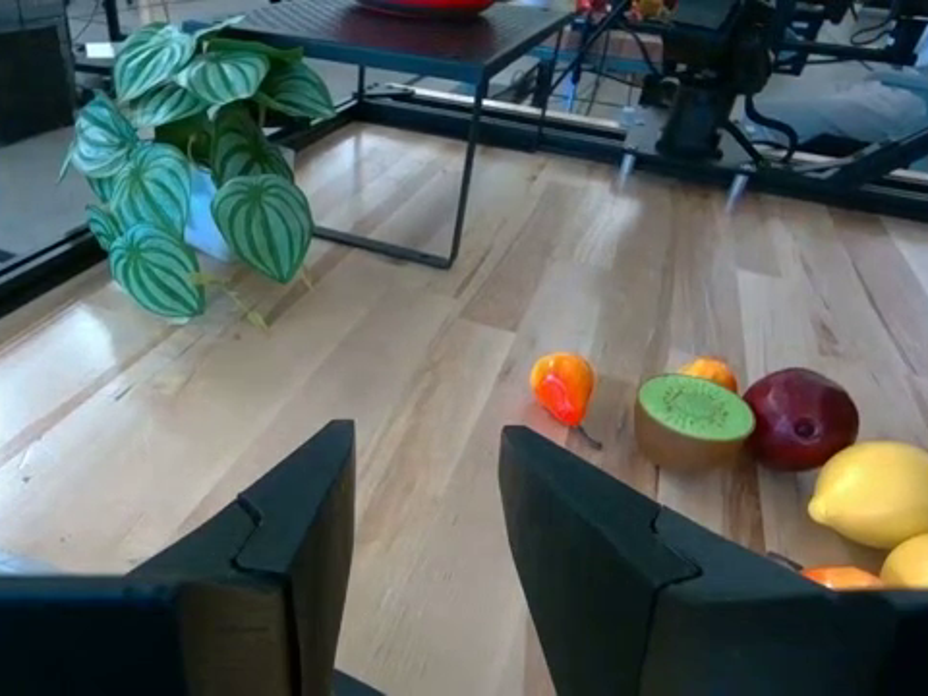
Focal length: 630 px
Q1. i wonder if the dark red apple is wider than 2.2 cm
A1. yes

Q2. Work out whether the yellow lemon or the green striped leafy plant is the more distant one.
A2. green striped leafy plant

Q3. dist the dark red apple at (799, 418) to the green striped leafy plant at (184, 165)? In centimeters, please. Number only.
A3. 33.1

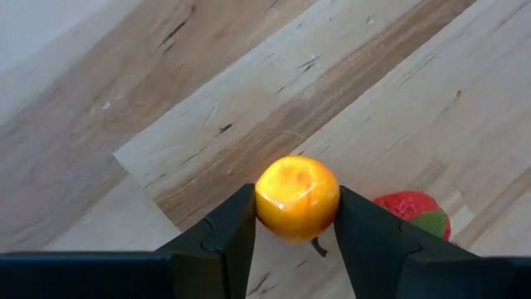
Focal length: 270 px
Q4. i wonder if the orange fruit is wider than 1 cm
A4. yes

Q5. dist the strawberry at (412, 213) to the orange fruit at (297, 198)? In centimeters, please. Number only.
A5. 5.2

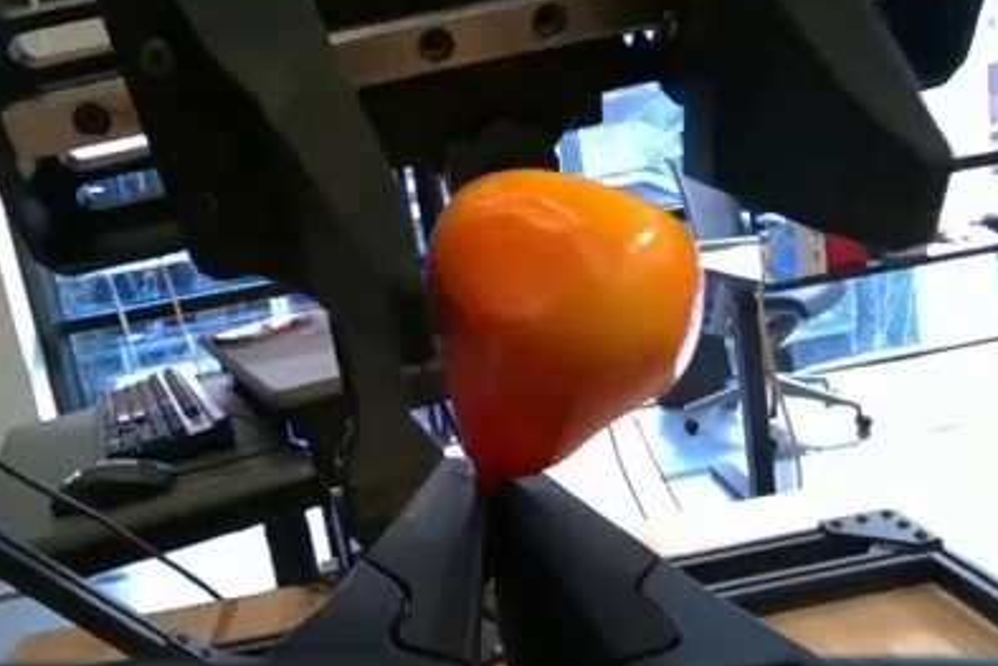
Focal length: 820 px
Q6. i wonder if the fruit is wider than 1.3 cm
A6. yes

